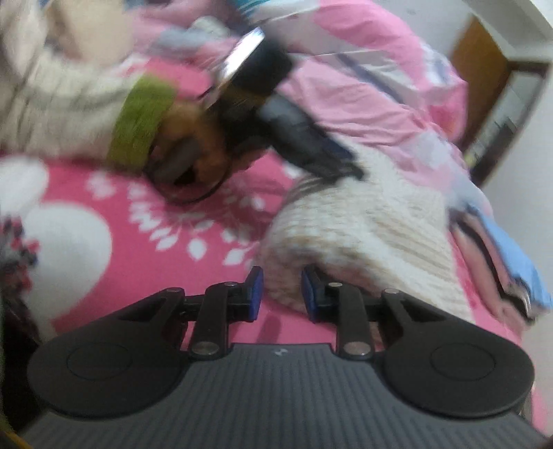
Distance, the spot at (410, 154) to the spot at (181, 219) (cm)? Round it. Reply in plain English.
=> The vector from the spot at (410, 154) to the spot at (181, 219) has a length of 55 centimetres.
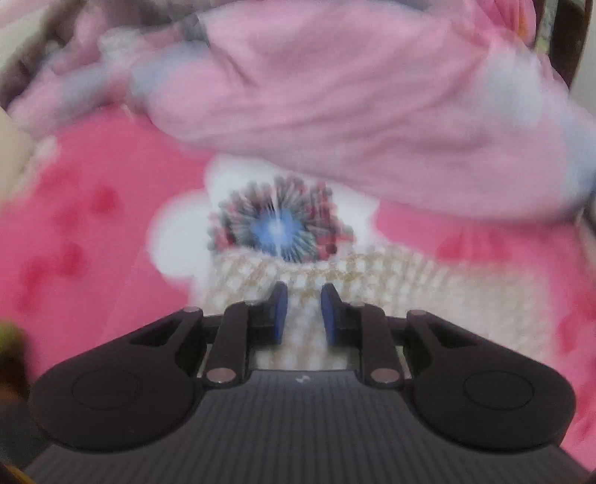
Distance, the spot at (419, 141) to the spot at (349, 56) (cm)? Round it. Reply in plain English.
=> The vector from the spot at (419, 141) to the spot at (349, 56) has a length of 16 centimetres.
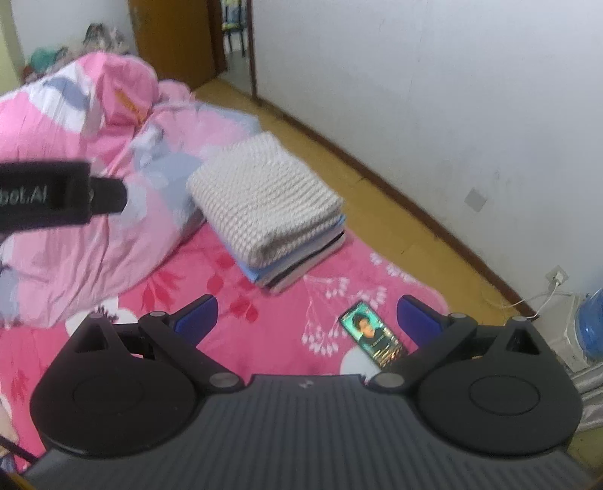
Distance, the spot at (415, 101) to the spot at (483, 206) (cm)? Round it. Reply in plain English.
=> The vector from the spot at (415, 101) to the spot at (483, 206) has a length of 54 centimetres.
